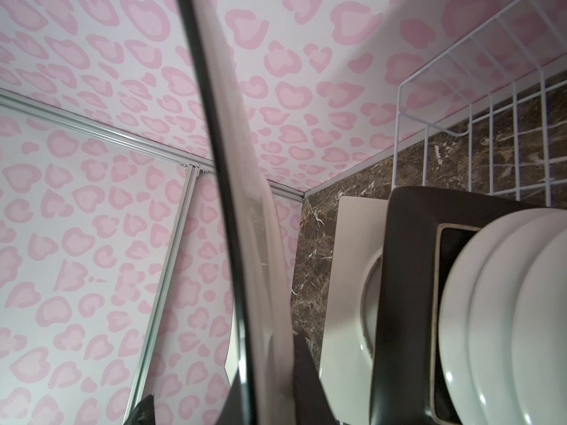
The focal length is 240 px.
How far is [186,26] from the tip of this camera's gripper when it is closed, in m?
0.10

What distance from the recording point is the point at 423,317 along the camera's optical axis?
0.19 meters

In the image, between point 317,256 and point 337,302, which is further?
point 317,256

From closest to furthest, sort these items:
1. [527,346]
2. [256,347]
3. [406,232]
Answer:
[256,347] < [527,346] < [406,232]

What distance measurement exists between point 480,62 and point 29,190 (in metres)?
0.98

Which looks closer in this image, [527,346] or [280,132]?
[527,346]

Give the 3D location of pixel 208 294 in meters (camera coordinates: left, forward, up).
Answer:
(0.236, 0.736, -0.243)

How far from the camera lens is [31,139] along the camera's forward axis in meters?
0.61

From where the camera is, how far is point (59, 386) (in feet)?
1.82

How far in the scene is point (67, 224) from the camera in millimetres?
612

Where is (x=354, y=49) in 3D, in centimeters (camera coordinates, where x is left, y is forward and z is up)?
(-10.5, 36.0, 22.8)

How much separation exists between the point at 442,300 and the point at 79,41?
0.66 metres

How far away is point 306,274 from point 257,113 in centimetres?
45.0

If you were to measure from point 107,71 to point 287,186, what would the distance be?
22.86 inches

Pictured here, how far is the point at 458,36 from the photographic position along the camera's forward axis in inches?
12.70

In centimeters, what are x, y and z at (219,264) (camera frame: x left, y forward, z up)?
(21.0, 76.4, -15.9)

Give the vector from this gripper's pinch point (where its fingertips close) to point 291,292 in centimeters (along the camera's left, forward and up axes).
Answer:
(-2.9, 68.3, -19.5)

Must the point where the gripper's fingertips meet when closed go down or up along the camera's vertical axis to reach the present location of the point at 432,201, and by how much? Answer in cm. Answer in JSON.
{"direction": "up", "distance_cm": 5.9}

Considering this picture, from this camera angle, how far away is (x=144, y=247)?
68.0 centimetres

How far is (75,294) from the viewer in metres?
0.60

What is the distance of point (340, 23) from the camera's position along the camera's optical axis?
330mm

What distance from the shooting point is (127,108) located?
0.59 meters

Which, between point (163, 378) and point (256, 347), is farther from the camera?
point (163, 378)

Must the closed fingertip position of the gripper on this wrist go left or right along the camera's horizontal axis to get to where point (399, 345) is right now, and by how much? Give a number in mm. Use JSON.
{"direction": "right", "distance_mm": 96}

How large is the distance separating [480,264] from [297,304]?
1.972 ft

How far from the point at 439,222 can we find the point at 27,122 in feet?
3.09

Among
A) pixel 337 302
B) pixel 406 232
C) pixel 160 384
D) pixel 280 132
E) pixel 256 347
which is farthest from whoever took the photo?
pixel 160 384
